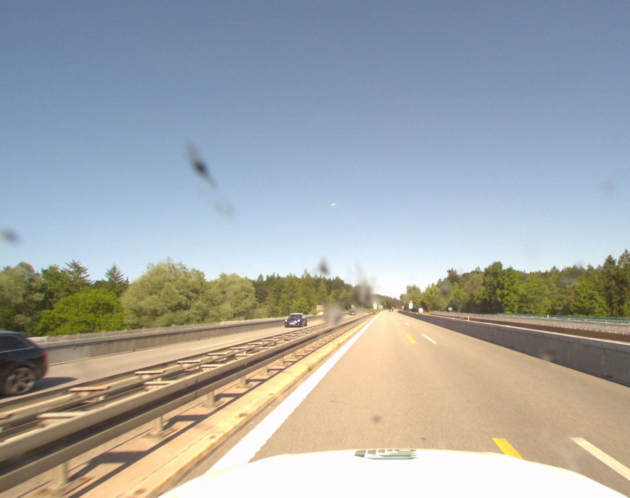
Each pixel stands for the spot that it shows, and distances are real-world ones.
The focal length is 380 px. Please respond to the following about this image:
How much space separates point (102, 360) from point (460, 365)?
9851 millimetres

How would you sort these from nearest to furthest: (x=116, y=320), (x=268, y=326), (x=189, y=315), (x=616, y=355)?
(x=616, y=355)
(x=268, y=326)
(x=189, y=315)
(x=116, y=320)

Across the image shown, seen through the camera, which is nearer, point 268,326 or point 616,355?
point 616,355

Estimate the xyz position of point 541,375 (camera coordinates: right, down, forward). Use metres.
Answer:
(4.88, 2.63, 7.16)

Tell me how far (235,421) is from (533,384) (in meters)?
5.43

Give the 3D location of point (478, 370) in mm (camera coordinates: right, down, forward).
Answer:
(3807, 2760, 8001)

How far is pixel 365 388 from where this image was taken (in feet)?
21.8

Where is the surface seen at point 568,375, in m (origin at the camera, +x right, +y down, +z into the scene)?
(5.37, 2.59, 6.93)

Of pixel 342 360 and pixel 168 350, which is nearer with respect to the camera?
pixel 342 360

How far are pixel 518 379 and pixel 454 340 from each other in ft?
30.9

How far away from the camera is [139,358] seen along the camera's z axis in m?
15.2

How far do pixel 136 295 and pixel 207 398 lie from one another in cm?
6357

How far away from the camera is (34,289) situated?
259 feet

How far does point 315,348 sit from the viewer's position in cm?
1335

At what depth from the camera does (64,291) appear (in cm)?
8417

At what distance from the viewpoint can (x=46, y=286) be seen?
79.4 metres

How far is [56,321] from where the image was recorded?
219ft

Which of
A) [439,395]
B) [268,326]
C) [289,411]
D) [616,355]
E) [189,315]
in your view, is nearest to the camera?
[289,411]

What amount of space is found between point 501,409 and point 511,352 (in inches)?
285

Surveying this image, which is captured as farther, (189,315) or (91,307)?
(91,307)

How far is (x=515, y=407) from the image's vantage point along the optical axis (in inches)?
194

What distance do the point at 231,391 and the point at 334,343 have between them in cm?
879

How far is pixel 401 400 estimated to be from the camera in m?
5.62
